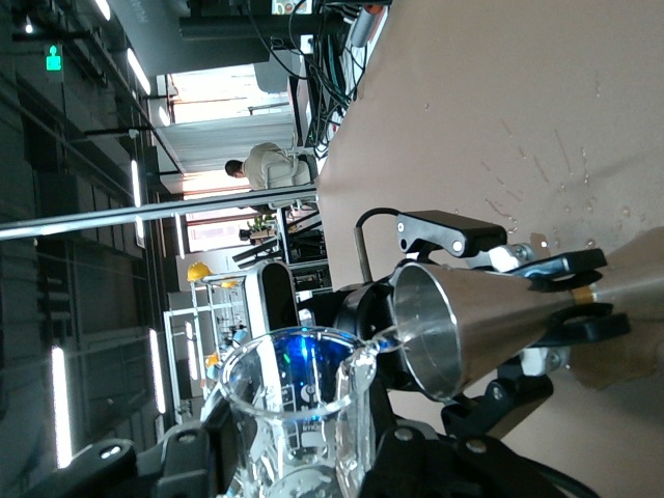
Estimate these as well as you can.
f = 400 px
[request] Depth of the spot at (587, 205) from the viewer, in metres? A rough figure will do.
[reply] 0.28 metres
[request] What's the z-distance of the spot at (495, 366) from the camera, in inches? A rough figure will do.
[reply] 6 inches
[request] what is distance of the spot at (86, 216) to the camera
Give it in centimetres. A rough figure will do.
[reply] 126 centimetres
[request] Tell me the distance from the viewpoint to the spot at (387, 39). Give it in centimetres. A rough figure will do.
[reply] 59 centimetres
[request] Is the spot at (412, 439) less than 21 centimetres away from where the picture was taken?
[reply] yep
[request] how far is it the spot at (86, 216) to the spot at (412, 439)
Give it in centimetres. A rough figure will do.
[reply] 141 centimetres
